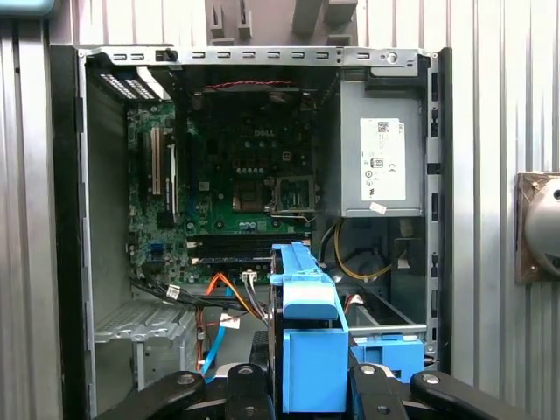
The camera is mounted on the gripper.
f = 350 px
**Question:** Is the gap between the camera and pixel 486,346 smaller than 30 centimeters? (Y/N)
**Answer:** N.

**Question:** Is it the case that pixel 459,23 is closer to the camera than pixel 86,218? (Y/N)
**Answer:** N.

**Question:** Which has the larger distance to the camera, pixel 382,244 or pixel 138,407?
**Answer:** Pixel 382,244.

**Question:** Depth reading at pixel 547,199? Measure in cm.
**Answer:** Approximately 47.4 centimeters.

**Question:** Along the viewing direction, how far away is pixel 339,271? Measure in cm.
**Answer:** Approximately 48.1 centimeters.

